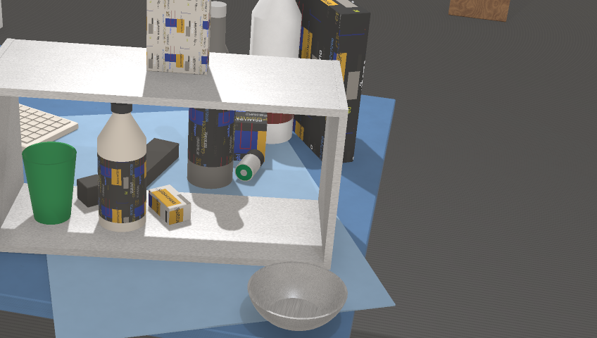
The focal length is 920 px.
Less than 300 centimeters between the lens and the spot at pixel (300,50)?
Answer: Yes
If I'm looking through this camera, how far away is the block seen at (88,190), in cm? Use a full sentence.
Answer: The block seen at (88,190) lies at roughly 139 centimeters from the camera.
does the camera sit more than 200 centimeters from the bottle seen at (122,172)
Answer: No
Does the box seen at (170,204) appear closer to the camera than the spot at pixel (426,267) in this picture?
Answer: Yes
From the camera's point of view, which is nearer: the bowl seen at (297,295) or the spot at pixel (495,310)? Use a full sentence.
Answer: Of the bowl seen at (297,295) and the spot at pixel (495,310), the lower depth value goes to the bowl seen at (297,295).
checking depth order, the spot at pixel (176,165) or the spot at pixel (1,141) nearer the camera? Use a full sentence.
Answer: Looking at the spot at pixel (176,165) and the spot at pixel (1,141), what sits nearer the lens is the spot at pixel (1,141).
